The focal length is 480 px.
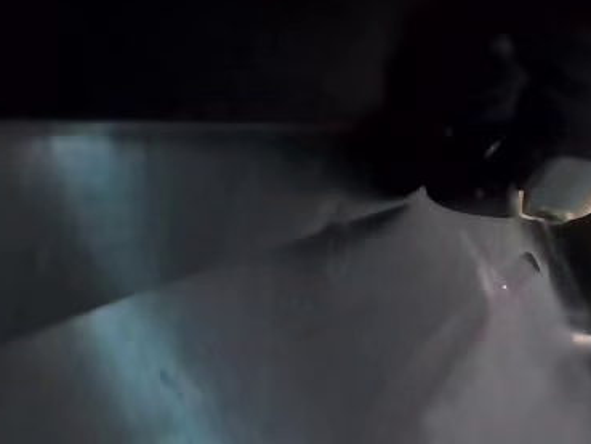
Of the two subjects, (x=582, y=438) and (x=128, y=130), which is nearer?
(x=128, y=130)

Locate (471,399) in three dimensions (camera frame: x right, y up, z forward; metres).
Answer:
(0.047, -0.048, 0.131)

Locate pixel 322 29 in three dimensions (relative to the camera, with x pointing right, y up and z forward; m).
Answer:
(0.005, 0.036, 0.090)

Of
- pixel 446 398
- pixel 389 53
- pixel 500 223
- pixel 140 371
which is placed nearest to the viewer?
pixel 140 371

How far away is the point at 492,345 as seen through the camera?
146 millimetres

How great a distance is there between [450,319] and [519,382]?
35 millimetres

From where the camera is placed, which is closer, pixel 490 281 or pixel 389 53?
pixel 389 53

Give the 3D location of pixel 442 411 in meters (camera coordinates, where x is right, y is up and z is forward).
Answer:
(0.037, -0.048, 0.122)

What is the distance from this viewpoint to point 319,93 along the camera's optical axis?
0.330 feet

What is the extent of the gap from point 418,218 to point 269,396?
0.063m

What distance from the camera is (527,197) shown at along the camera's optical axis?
0.314ft

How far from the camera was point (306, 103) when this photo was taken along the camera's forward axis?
0.332 feet

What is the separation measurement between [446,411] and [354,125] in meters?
0.075

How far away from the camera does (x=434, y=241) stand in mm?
135

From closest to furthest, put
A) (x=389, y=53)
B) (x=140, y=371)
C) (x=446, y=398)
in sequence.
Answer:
(x=140, y=371), (x=389, y=53), (x=446, y=398)

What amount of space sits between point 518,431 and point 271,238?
4.04 inches

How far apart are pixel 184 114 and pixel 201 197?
0.052ft

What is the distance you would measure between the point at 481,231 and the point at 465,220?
1.5 cm

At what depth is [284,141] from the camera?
0.103 m

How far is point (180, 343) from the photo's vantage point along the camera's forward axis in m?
0.073

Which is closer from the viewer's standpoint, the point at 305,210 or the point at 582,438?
the point at 305,210

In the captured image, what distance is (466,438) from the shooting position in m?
0.123

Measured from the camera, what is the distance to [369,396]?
109mm
